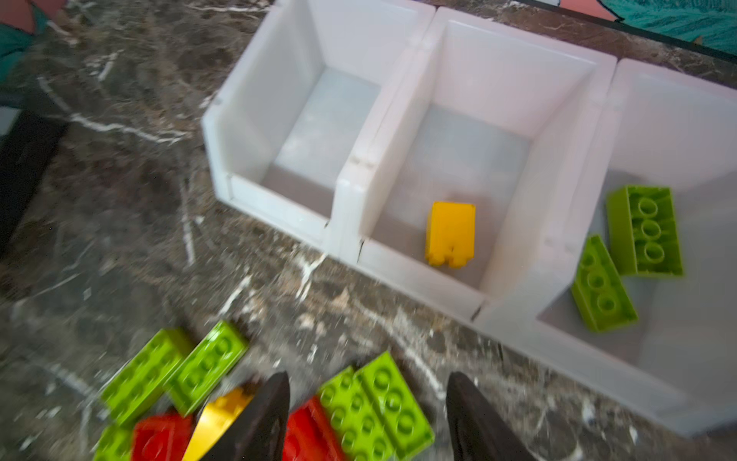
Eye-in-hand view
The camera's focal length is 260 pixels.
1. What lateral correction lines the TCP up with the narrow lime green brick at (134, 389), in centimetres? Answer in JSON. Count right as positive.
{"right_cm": -18.3}
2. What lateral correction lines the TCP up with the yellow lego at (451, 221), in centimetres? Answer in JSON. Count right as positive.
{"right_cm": 6.6}
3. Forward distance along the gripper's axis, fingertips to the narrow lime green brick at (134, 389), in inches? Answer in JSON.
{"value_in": 2.9}
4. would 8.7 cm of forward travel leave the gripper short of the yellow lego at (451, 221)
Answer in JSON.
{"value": true}
